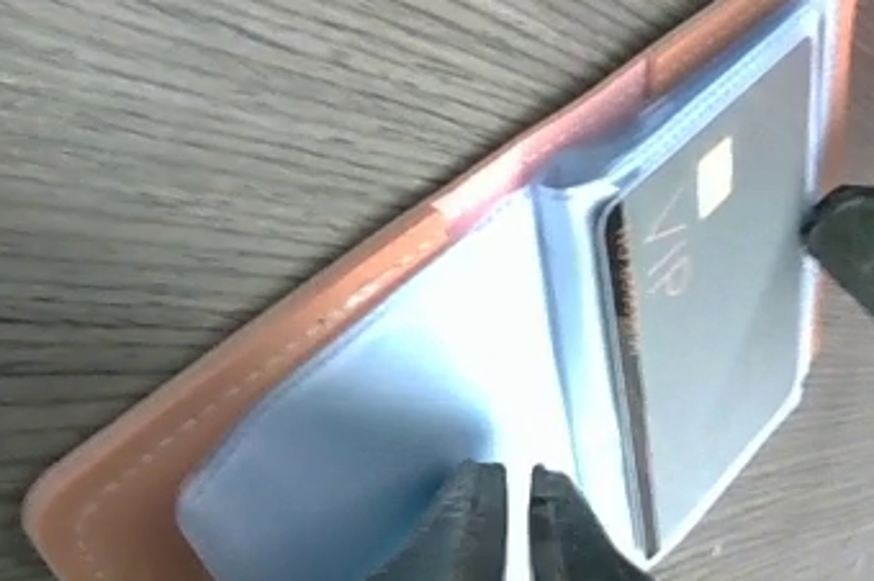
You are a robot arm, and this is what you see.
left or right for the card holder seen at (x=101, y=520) left
